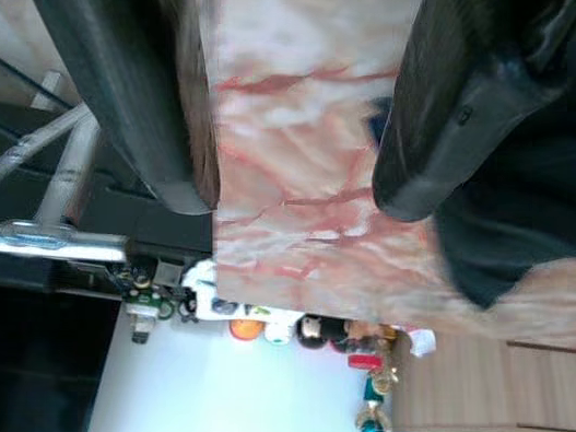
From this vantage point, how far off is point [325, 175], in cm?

I'd say 35.2cm.

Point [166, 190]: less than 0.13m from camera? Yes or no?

yes

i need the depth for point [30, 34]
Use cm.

I'd estimate 112.3cm.

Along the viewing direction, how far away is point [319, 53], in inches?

It's roughly 9.8in from the lens.

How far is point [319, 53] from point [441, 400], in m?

About 0.990m apart.

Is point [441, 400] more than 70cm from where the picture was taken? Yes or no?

yes

